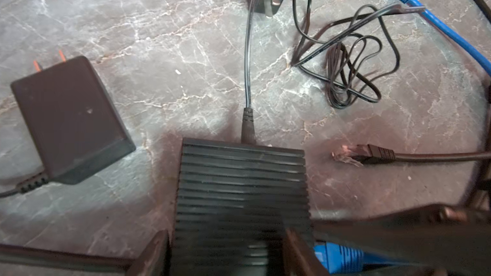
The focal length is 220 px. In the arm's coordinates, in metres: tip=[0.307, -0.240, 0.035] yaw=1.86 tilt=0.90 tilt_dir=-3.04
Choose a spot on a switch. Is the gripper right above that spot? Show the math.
Switch: pixel (241, 187)
Spot straight below the gripper: (224, 244)
Error right in the image: about 0.007 m
Error up in the image: about 0.022 m
Image right, in the arm's axes = (cos(yaw), sin(yaw)) = (cos(1.86), sin(1.86)) = (-0.285, 0.958)
Image up, in the arm's axes = (-sin(yaw), cos(yaw)) = (-0.958, -0.285)
Move = error right * image right + error up * image up = 0.007 * (-0.285, 0.958) + 0.022 * (-0.958, -0.285) = (-0.023, 0.000) m
New position = tip + move = (0.307, -0.240) + (-0.023, 0.000) = (0.284, -0.240) m
Length of the move = sqrt((-0.023)^2 + 0.000^2) = 0.023 m
Lined up (within 0.02 m)? 0.023 >= 0.02, so no
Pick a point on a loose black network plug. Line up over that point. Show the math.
Loose black network plug: pixel (364, 154)
Spot straight below the gripper: (224, 244)
Error right in the image: about 0.100 m
Error up in the image: about 0.046 m
Image right, in the arm's axes = (cos(yaw), sin(yaw)) = (cos(1.86), sin(1.86)) = (-0.285, 0.958)
Image up, in the arm's axes = (-sin(yaw), cos(yaw)) = (-0.958, -0.285)
Move = error right * image right + error up * image up = 0.100 * (-0.285, 0.958) + 0.046 * (-0.958, -0.285) = (-0.073, 0.083) m
New position = tip + move = (0.307, -0.240) + (-0.073, 0.083) = (0.234, -0.157) m
Length of the move = sqrt((-0.073)^2 + 0.083^2) = 0.111 m
Lined up to begin with (within 0.02 m)? 0.111 >= 0.02, so no
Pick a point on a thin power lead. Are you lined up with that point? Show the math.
Thin power lead: pixel (248, 127)
Spot straight below the gripper: (224, 244)
Error right in the image: about 0.018 m
Error up in the image: about 0.058 m
Image right, in the arm's axes = (cos(yaw), sin(yaw)) = (cos(1.86), sin(1.86)) = (-0.285, 0.958)
Image up, in the arm's axes = (-sin(yaw), cos(yaw)) = (-0.958, -0.285)
Move = error right * image right + error up * image up = 0.018 * (-0.285, 0.958) + 0.058 * (-0.958, -0.285) = (-0.061, 0.001) m
New position = tip + move = (0.307, -0.240) + (-0.061, 0.001) = (0.246, -0.239) m
Length of the move = sqrt((-0.061)^2 + 0.001^2) = 0.061 m
Lined up (within 0.02 m)? 0.061 >= 0.02, so no
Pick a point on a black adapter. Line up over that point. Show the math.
Black adapter: pixel (70, 120)
Spot straight below the gripper: (224, 244)
Error right in the image: about -0.072 m
Error up in the image: about 0.049 m
Image right, in the arm's axes = (cos(yaw), sin(yaw)) = (cos(1.86), sin(1.86)) = (-0.285, 0.958)
Image up, in the arm's axes = (-sin(yaw), cos(yaw)) = (-0.958, -0.285)
Move = error right * image right + error up * image up = -0.072 * (-0.285, 0.958) + 0.049 * (-0.958, -0.285) = (-0.026, -0.083) m
New position = tip + move = (0.307, -0.240) + (-0.026, -0.083) = (0.281, -0.323) m
Length of the move = sqrt((-0.026)^2 + (-0.083)^2) = 0.087 m
Lined up to begin with (within 0.02 m)? 0.087 >= 0.02, so no
